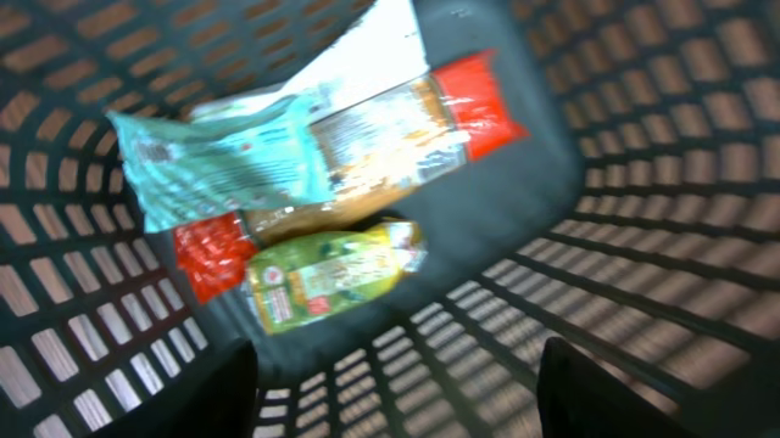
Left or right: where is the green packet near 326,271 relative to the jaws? left
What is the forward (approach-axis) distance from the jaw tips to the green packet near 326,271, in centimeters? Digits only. 17.6
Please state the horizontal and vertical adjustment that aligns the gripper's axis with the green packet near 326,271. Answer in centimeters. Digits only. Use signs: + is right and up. -4.8, -9.1
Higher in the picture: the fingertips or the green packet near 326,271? the green packet near 326,271
